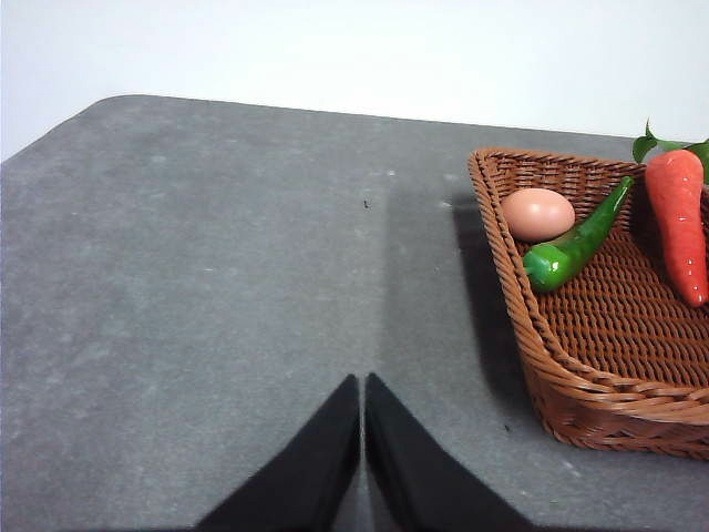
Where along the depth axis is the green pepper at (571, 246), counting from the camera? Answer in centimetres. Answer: 34.8 cm
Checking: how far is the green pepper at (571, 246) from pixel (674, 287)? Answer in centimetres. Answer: 9.4 cm
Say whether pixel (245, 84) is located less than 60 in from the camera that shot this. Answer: Yes
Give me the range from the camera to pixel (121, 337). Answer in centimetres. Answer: 30.0 cm
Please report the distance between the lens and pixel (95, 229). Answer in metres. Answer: 0.397 m
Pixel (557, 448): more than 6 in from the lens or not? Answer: Yes
